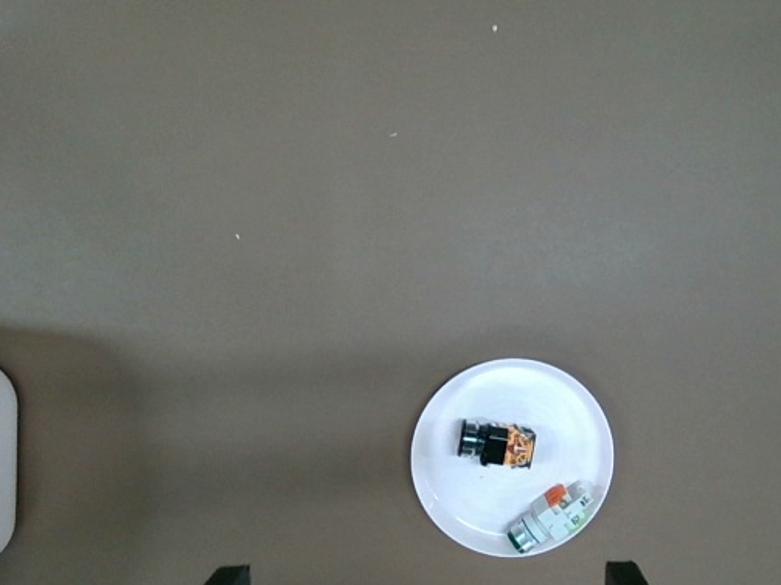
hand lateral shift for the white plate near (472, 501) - right by 1.9 centimeters
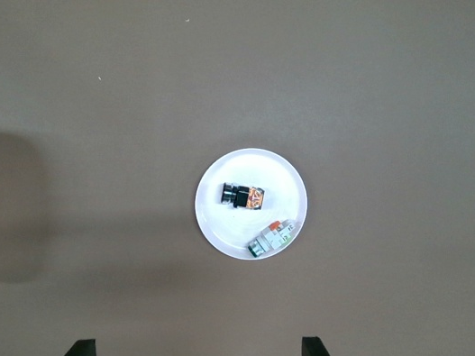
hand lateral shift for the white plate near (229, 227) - right by 2.8 centimeters
